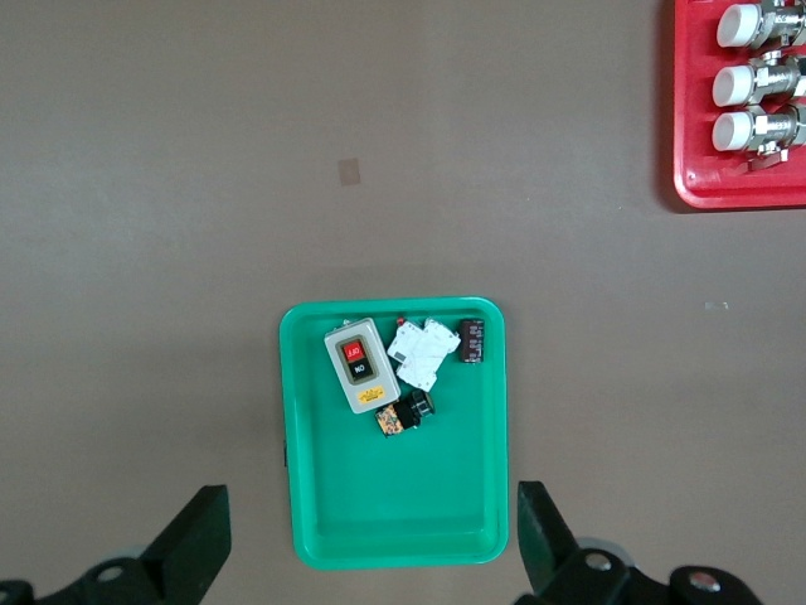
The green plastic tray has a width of 10.6 in.
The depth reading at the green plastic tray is 24.4 in.
